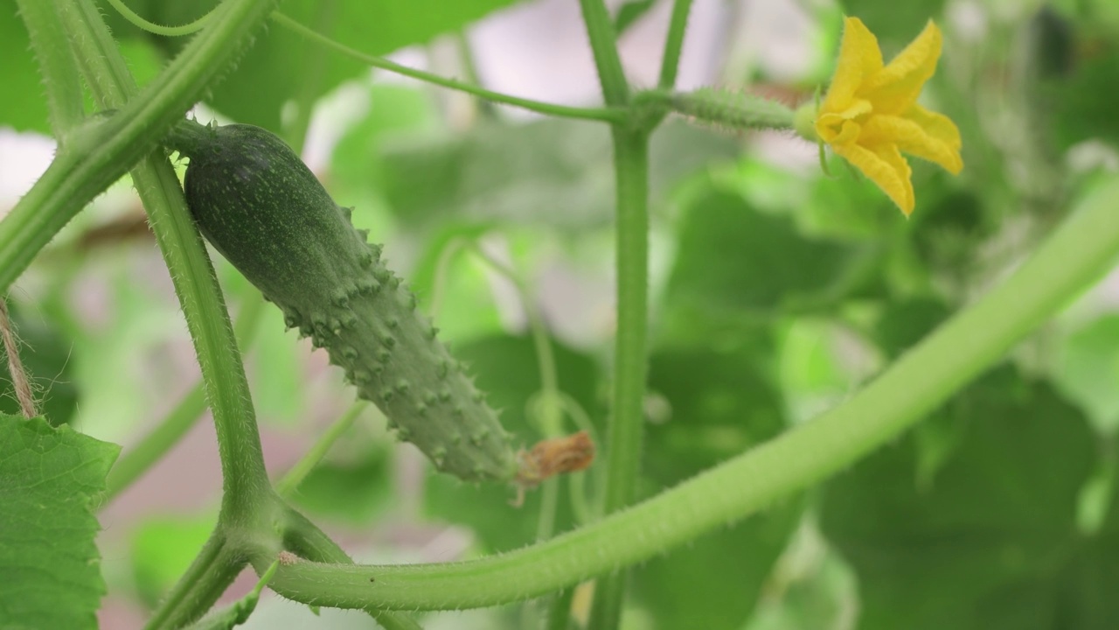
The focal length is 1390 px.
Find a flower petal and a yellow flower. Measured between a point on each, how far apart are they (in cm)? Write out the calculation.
Flower petal: at (851, 65), depth ≈ 25.3 cm
Yellow flower: at (886, 112), depth ≈ 26.1 cm
Offset in the image plane ≈ 1.1 cm
Depth offset = 26.1 - 25.3 = 0.8 cm
Straight-line distance = √(offset in the image plane² + depth offset²) = √(1.1² + 0.8²) = 1.4 cm
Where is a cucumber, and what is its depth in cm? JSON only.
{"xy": [337, 293], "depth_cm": 25.7}
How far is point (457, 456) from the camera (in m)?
0.276
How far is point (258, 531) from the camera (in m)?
0.258
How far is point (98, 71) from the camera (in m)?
0.251
